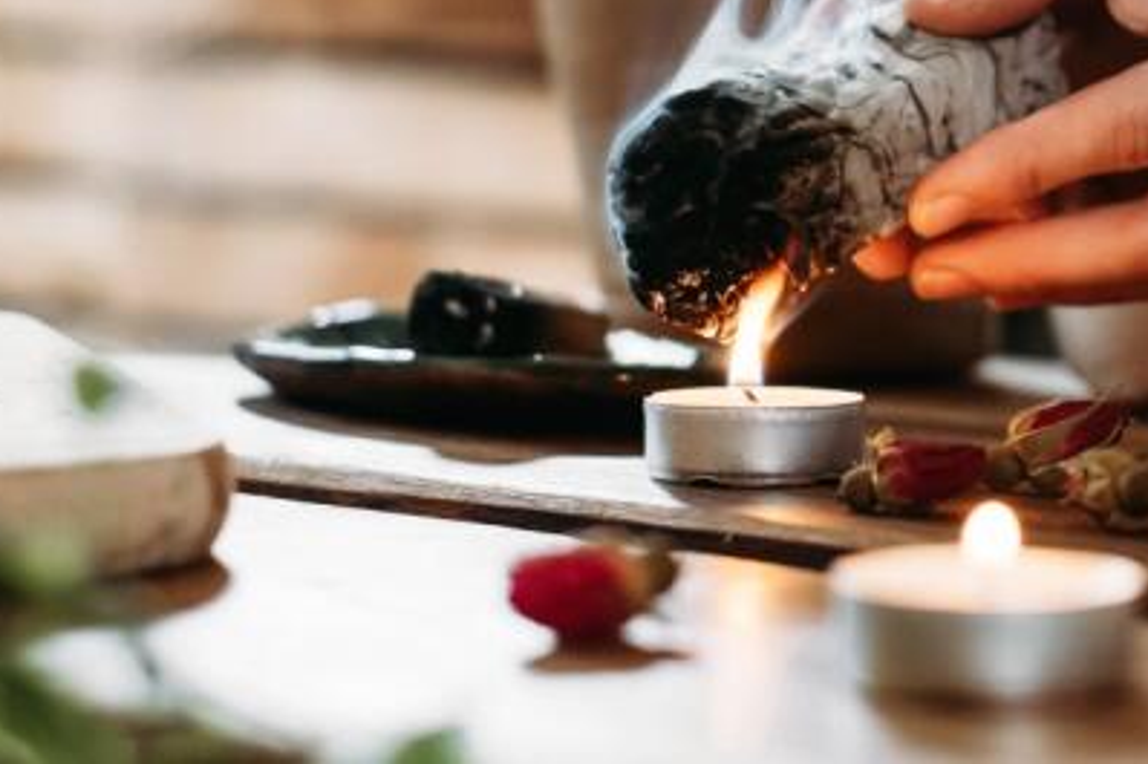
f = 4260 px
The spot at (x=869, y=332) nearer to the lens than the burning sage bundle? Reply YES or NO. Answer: NO
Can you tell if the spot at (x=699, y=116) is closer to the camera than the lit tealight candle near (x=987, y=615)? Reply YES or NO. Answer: NO
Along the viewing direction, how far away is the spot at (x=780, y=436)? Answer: 0.721 m
